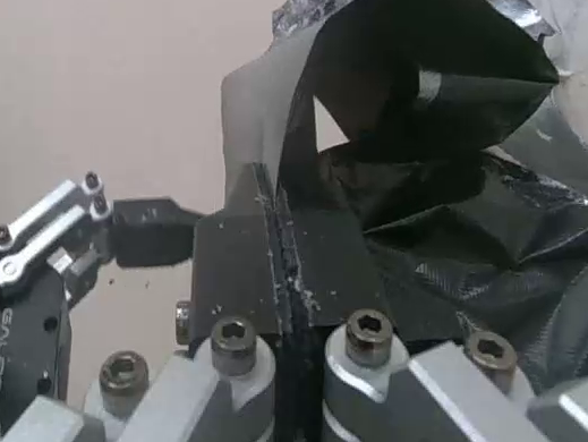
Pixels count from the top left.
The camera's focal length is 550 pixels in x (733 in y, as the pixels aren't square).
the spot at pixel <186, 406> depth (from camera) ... 3.1 inches
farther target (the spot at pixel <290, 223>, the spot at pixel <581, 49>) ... The spot at pixel <581, 49>
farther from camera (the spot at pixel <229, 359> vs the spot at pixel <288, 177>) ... The spot at pixel <288, 177>
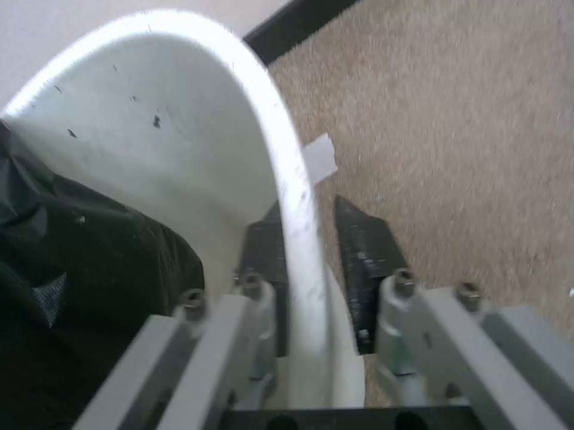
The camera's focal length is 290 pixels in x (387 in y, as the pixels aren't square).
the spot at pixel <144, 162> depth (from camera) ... 8.0 inches
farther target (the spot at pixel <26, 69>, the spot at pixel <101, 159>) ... The spot at pixel <26, 69>
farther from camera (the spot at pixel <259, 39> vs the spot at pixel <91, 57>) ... The spot at pixel <259, 39>
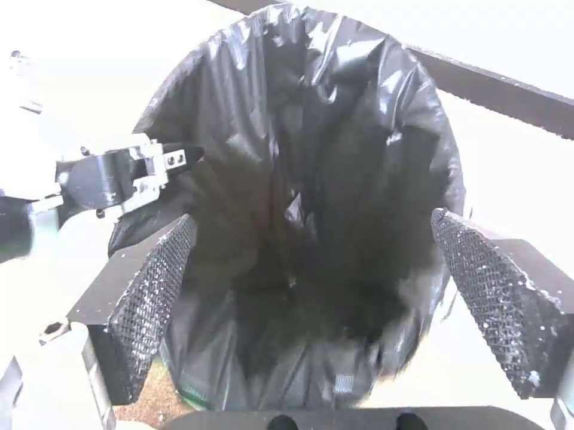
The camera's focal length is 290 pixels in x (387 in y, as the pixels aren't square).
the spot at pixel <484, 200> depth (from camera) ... 18.0 inches
